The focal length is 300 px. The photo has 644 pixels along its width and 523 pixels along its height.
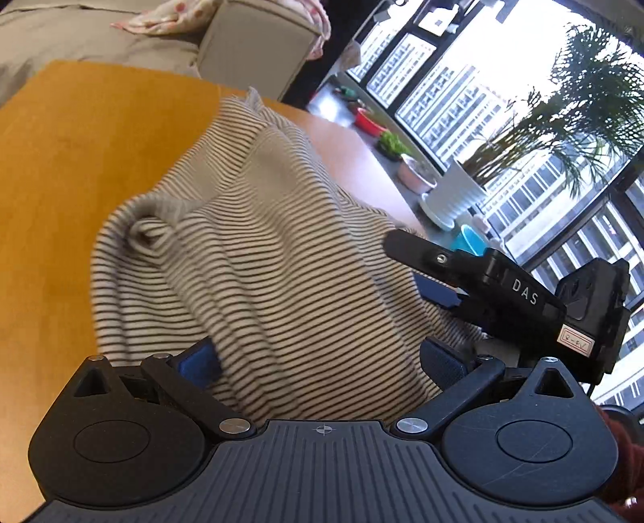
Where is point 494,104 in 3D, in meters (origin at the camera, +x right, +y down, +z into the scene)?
(1.360, -1.273, 1.839)

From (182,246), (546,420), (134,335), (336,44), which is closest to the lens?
(546,420)

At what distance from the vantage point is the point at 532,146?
137.3 cm

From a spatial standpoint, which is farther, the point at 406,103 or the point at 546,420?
the point at 406,103

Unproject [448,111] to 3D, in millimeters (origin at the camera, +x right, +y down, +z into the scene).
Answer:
(1096, -1344, 2215)

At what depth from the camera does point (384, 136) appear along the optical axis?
2259 mm

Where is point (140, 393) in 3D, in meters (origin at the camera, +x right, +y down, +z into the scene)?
(-0.059, 0.041, 0.078)

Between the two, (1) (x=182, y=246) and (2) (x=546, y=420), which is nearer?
(2) (x=546, y=420)

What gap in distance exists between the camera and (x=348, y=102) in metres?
2.755

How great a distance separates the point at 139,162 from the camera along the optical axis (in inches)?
7.61

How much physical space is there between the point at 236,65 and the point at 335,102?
7.825 ft

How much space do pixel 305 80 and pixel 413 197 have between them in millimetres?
1144

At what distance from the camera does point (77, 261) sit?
127 mm

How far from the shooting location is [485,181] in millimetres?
1597

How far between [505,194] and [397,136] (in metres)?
1.011

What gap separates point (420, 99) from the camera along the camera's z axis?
2429 mm

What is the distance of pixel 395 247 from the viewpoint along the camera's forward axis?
169mm

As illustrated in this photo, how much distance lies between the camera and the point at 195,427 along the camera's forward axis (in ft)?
0.179

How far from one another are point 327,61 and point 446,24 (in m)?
2.009

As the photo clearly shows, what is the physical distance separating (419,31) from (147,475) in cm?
345.1

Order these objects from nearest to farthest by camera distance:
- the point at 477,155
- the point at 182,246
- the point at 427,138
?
1. the point at 182,246
2. the point at 477,155
3. the point at 427,138

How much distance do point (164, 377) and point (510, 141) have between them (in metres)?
1.963

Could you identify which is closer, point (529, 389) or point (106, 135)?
point (529, 389)
